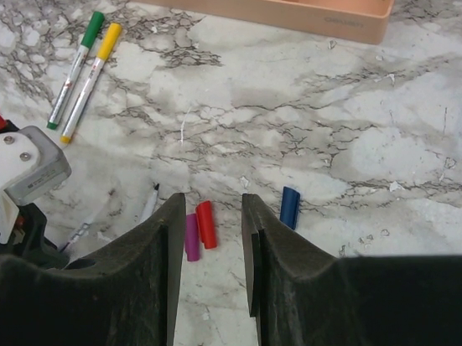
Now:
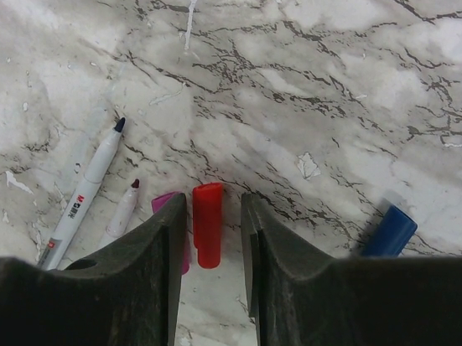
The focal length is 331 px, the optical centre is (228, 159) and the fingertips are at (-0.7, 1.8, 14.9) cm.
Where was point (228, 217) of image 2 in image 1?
[215, 221]
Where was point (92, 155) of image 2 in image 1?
[143, 208]
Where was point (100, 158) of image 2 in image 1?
[147, 206]
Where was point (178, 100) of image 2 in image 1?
[181, 169]
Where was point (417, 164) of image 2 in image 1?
[290, 166]
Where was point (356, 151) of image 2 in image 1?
[263, 168]
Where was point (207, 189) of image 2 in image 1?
[200, 205]
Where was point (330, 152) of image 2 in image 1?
[252, 172]
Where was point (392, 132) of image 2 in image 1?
[275, 156]
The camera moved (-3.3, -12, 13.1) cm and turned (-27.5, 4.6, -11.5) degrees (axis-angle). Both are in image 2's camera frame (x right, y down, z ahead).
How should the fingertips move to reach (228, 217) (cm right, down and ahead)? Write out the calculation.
Same point in image 1: (215, 221)
Lens distortion: small
Without the rotation = (215, 221) rotated by (27.5, -4.6, 11.5) degrees = (191, 52)
Disparity in y = 52 - 217 = -165 px
Pixels from centre = 52 - 159 = -107 px
Depth = (focal length * move down - pixels from centre * move ahead) / disparity = (331 * (-12) - (-107) * 13.1) / (-165) = (-3972 - (-1401.7)) / (-165) = -2570.3 / (-165) = 15.6 cm
Right of the camera = (x - centre x) * depth / focal length = (228 - 228) * 15.6 / 331 = 0.0 cm
Down from the camera = (y - centre y) * depth / focal length = (217 - 159) * 15.6 / 331 = 2.7 cm
Offset = (right, down, depth) - fingertips = (0.0, 2.7, 15.6) - (-0.7, 1.8, 14.9) = (0.7, 0.9, 0.7) cm
Between the fingers? maybe
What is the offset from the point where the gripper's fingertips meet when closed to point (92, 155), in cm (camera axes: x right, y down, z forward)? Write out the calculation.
Same point in image 1: (143, 208)
Lens distortion: small
Without the rotation = (143, 208) rotated by (27.5, -4.6, 11.5) degrees = (116, 21)
Disparity in y = 21 - 155 = -134 px
Pixels from centre = 21 - 159 = -138 px
Depth = (focal length * move down - pixels from centre * move ahead) / disparity = (331 * (-12) - (-138) * 13.1) / (-134) = (-3972 - (-1807.8)) / (-134) = -2164.2 / (-134) = 16.2 cm
Right of the camera = (x - centre x) * depth / focal length = (92 - 228) * 16.2 / 331 = -6.7 cm
Down from the camera = (y - centre y) * depth / focal length = (155 - 159) * 16.2 / 331 = -0.2 cm
Offset = (right, down, depth) - fingertips = (-6.7, -0.2, 16.2) - (-0.7, 1.8, 14.9) = (-6.0, -2.0, 1.3) cm
Between the fingers? no
